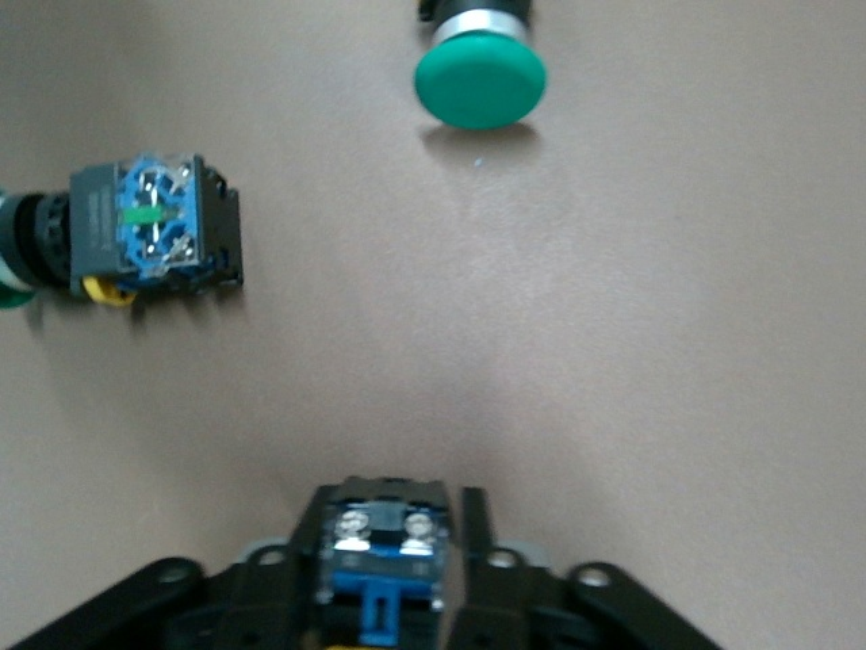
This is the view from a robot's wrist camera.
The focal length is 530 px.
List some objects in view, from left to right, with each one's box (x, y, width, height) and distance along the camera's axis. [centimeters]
green push button switch: [0, 283, 35, 27], 16.3 cm
green push button switch: [415, 31, 132, 99], 14.6 cm

